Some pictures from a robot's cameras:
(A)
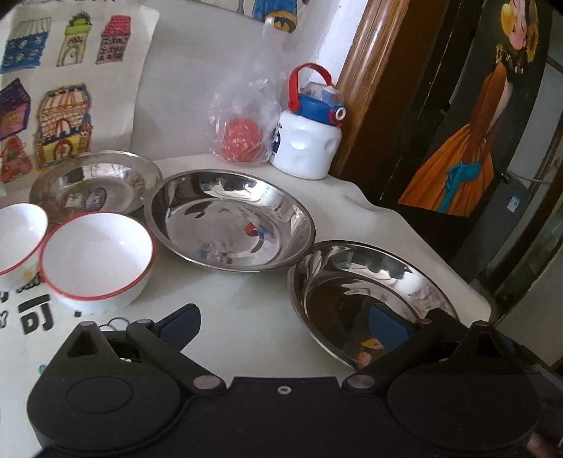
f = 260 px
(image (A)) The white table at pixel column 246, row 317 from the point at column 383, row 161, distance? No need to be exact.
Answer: 22 inches
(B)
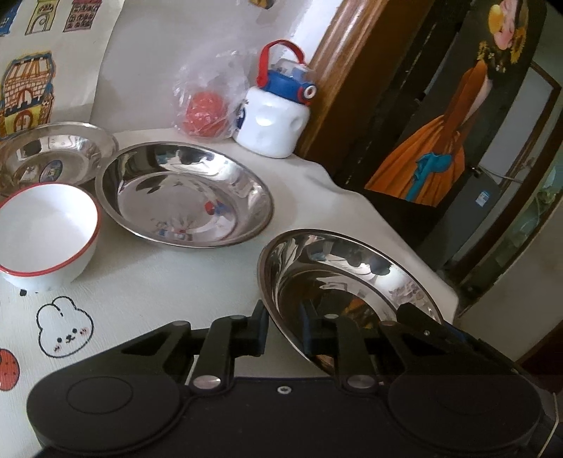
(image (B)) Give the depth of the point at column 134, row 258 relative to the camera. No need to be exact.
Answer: 7 inches
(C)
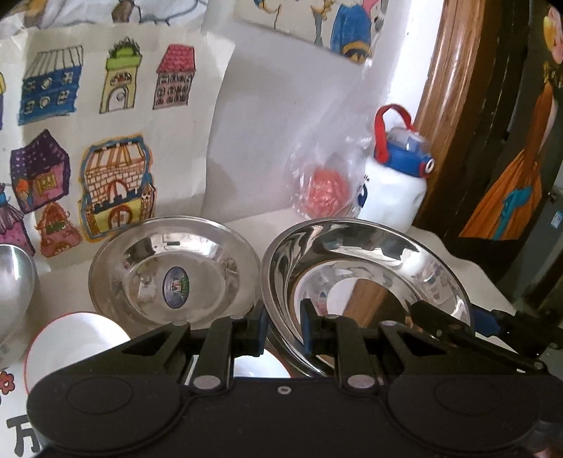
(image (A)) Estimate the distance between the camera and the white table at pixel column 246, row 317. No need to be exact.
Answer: 8 inches
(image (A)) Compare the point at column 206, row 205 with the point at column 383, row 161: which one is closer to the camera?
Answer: the point at column 206, row 205
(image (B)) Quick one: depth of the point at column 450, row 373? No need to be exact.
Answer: 2 inches
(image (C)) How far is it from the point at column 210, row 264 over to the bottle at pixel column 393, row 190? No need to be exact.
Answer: 10 inches
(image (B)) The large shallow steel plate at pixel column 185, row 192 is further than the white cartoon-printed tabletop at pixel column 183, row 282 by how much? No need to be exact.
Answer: 2 inches
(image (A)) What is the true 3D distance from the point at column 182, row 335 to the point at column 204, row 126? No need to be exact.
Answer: 14 inches
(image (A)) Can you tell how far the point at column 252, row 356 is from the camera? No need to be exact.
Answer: 7 inches
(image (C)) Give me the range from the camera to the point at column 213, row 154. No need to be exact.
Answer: 11 inches
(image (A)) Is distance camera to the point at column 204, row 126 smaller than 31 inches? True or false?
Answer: true
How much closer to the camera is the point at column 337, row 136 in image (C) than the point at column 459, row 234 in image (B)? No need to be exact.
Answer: 45 inches
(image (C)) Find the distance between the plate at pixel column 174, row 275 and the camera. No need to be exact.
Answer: 9 inches
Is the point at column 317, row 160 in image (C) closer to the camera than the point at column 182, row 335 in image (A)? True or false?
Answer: false
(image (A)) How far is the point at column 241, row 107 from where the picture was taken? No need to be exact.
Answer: 15 inches
